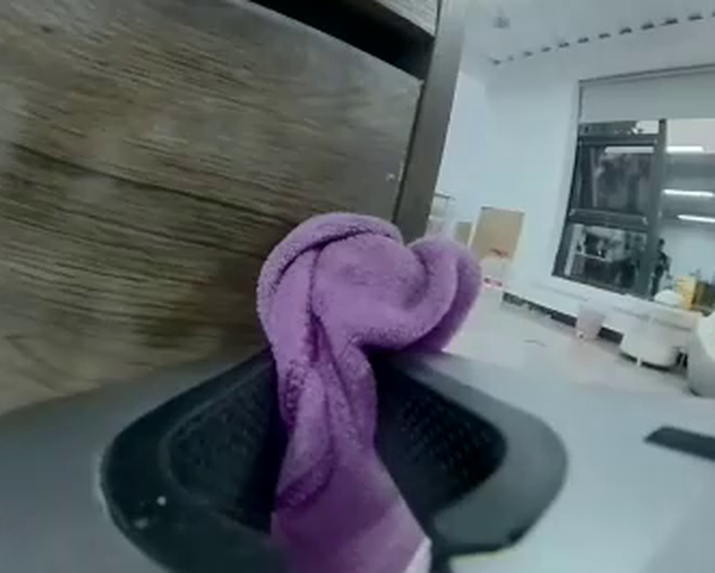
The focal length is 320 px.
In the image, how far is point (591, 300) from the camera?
3009mm

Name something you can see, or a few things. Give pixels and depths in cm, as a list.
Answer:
- wood-grain cabinet door (13, 201): 6.8 cm
- purple cloth (345, 382): 9.6 cm

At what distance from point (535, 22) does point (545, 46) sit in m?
0.49

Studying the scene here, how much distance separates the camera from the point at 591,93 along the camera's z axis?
282.1 cm

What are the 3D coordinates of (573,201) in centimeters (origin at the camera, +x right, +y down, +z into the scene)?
(242.3, -79.6, 324.7)

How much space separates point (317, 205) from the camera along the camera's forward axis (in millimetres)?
123

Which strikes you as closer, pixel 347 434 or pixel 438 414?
pixel 438 414

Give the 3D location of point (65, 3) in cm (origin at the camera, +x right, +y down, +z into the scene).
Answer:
(-9.3, -8.3, 5.1)

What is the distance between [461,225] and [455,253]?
4.44 m

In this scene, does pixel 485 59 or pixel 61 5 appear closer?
pixel 61 5

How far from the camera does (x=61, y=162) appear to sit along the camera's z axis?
72 mm

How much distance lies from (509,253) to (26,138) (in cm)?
394.1

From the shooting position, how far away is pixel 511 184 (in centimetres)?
367.0

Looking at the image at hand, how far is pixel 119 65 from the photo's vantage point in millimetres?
70

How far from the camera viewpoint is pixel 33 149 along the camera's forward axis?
6.6cm

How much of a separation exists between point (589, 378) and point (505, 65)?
376.8cm

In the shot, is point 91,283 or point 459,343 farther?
point 459,343

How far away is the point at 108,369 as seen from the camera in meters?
0.10
